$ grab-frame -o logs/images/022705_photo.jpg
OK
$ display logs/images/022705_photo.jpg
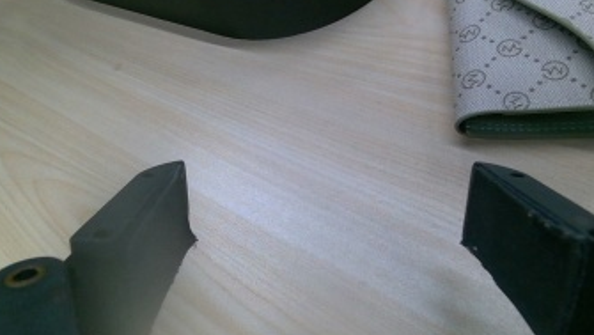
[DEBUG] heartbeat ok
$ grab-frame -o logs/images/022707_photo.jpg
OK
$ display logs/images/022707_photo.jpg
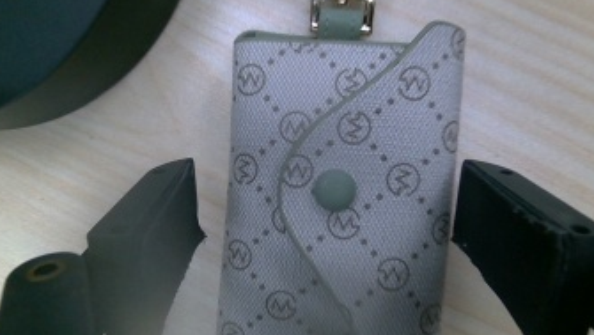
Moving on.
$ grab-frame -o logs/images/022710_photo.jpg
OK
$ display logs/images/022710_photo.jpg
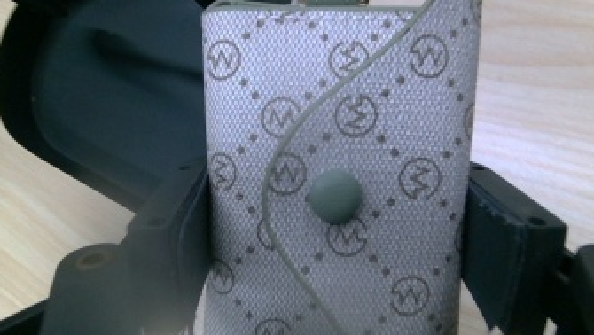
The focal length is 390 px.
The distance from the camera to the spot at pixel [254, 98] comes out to 7.7 centimetres.
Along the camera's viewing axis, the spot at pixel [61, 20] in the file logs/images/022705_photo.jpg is 27.9 centimetres out.
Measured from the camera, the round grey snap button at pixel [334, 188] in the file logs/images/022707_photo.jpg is 9.6 centimetres away.
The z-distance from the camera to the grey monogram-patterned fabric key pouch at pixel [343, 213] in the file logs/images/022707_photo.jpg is 9.8 centimetres.
